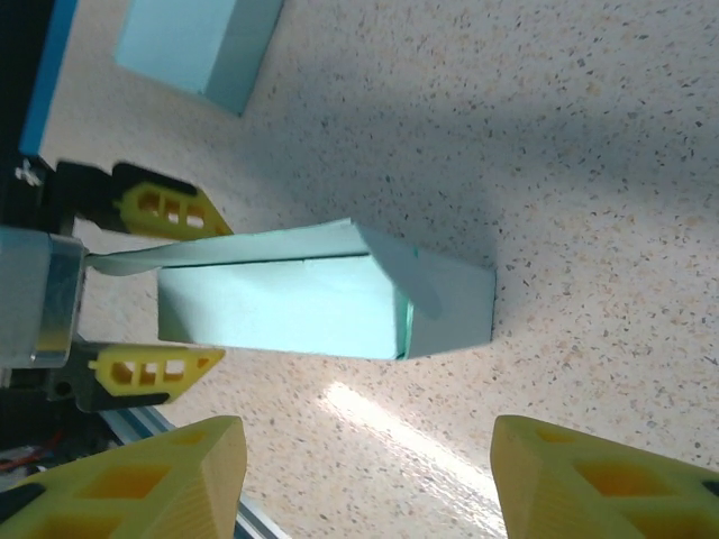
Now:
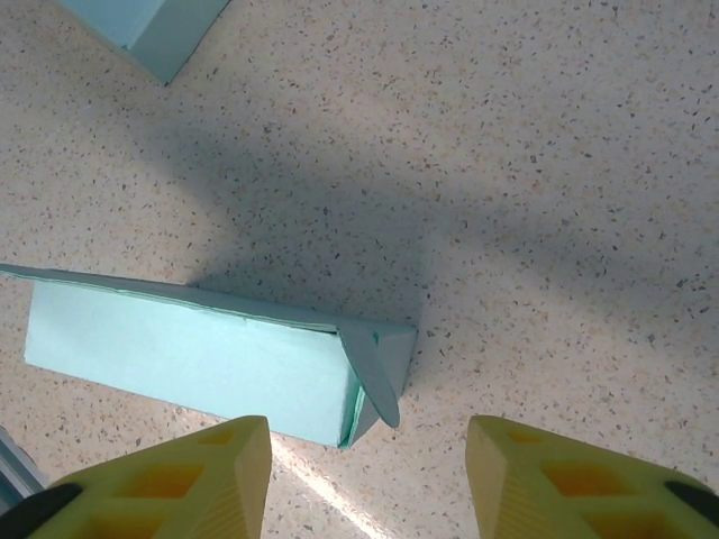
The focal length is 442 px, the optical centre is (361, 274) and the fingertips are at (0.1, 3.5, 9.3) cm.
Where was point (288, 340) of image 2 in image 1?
[340, 271]
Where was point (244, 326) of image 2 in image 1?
[304, 267]
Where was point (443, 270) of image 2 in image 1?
[509, 201]
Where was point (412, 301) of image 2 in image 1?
[486, 240]
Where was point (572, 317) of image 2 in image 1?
[663, 212]
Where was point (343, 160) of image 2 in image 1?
[394, 128]
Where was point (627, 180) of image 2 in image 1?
[698, 46]
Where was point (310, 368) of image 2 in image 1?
[363, 292]
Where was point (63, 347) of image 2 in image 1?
[182, 320]
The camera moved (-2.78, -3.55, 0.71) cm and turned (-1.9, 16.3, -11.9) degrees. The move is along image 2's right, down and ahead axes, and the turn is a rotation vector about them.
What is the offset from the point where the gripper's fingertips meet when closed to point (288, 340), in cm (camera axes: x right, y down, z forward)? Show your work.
Same point in image 1: (340, 271)
Lens distortion: small
With the camera's turn undone = (340, 271) rotated by (1.9, -16.3, 11.9) degrees = (212, 238)
Parallax in y = 238 − 340 = -102 px
Pixels from centre = 238 − 274 = -36 px
Depth = (focal length × move down − pixels from centre × move ahead) ÷ parallax = (442 × (-3.55) − (-36) × 0.71) ÷ (-102) = (-1569.1 − (-25.56)) ÷ (-102) = -1543.54 ÷ (-102) = 15.1 cm
Right of the camera = (x − centre x) × depth ÷ focal length = (288 − 361) × 15.1 ÷ 442 = -2.5 cm
Down from the camera = (y − centre y) × depth ÷ focal length = (340 − 274) × 15.1 ÷ 442 = 2.3 cm
From the fingertips = (right, down, depth) − fingertips = (-2.5, 2.3, 15.1) − (0.1, 3.5, 9.3) = (-2.6, -1.2, 5.8) cm
If I closed now, would that point be between the fingertips? no
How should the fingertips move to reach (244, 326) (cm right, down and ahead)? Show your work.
Same point in image 1: (304, 267)
Lens distortion: small
With the camera's turn undone = (304, 267) rotated by (1.9, -16.3, 11.9) degrees = (173, 225)
Parallax in y = 225 − 326 = -101 px
Pixels from centre = 225 − 274 = -49 px
Depth = (focal length × move down − pixels from centre × move ahead) ÷ parallax = (442 × (-3.55) − (-49) × 0.71) ÷ (-101) = (-1569.1 − (-34.79)) ÷ (-101) = -1534.31 ÷ (-101) = 15.2 cm
Right of the camera = (x − centre x) × depth ÷ focal length = (244 − 361) × 15.2 ÷ 442 = -4.0 cm
Down from the camera = (y − centre y) × depth ÷ focal length = (326 − 274) × 15.2 ÷ 442 = 1.8 cm
From the fingertips = (right, down, depth) − fingertips = (-4.0, 1.8, 15.2) − (0.1, 3.5, 9.3) = (-4.1, -1.7, 5.9) cm
If I closed now, would that point be between the fingertips? no
